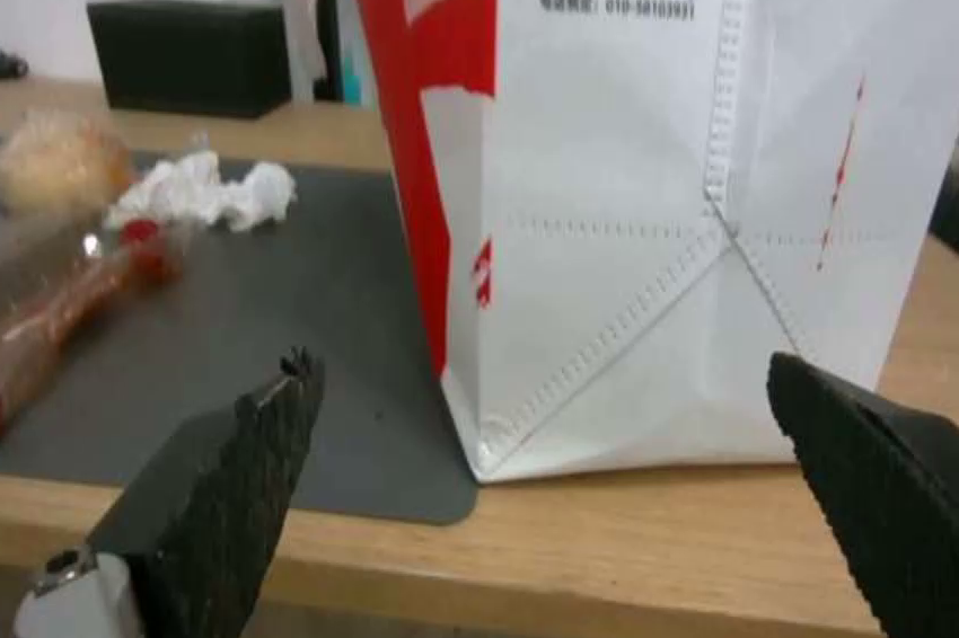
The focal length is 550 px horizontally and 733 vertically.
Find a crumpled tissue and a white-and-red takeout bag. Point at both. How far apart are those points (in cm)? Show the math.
Crumpled tissue: pixel (208, 191), depth ~ 47.5 cm
White-and-red takeout bag: pixel (688, 218), depth ~ 22.5 cm
Gap across the image ~ 34.3 cm
Depth gap = 47.5 - 22.5 = 25.0 cm
Total distance = sqrt(gap across the image**2 + depth gap**2) = sqrt(34.3**2 + 25.0**2) = 42.4 cm
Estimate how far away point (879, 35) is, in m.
0.210
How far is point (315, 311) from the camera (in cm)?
38.7
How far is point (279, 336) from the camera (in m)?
0.363
